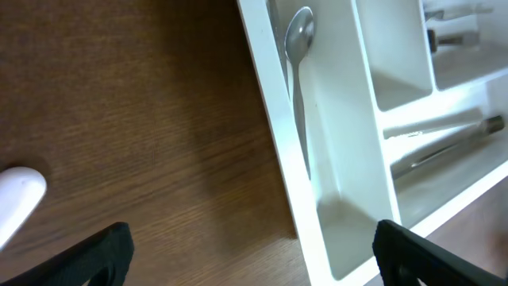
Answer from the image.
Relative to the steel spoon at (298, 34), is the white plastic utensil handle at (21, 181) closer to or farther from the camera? closer
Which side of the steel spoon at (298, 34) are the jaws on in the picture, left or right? left
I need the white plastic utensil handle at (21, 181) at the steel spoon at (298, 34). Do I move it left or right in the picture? right
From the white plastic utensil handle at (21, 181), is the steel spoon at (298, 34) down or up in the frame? up
